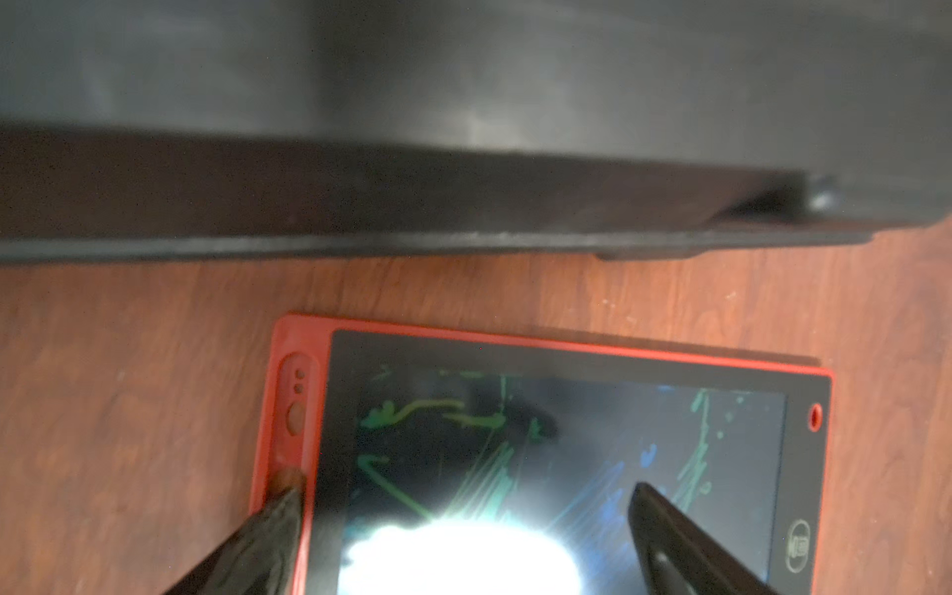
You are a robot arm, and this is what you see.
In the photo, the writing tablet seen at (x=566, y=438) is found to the right of the gripper.
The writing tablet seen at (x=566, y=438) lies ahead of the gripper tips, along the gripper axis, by 0.020 meters.
